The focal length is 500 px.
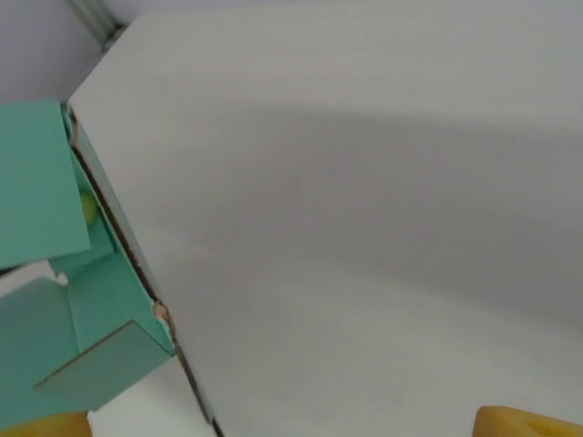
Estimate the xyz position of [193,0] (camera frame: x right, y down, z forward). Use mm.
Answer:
(-140, -310, 715)

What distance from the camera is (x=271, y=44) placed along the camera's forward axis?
1.978ft

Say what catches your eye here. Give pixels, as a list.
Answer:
- paper box (103, 310)

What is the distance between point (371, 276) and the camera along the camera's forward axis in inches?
14.60

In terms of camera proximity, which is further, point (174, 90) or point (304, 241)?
point (174, 90)

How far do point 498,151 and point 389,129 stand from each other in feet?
0.319

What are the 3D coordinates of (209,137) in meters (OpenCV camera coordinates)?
(-0.089, -0.088, 0.543)

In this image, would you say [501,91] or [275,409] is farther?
[501,91]

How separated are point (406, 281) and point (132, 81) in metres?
0.499

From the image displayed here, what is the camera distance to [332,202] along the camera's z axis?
427 mm

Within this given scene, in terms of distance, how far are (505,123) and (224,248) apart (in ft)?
0.842

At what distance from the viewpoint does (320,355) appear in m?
0.349

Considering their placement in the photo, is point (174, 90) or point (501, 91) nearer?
point (501, 91)

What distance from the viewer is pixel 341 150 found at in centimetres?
45.9

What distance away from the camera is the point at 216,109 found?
22.42 inches

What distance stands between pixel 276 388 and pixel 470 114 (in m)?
0.276

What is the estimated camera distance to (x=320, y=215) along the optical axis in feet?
1.389

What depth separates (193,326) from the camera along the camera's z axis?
0.404 metres
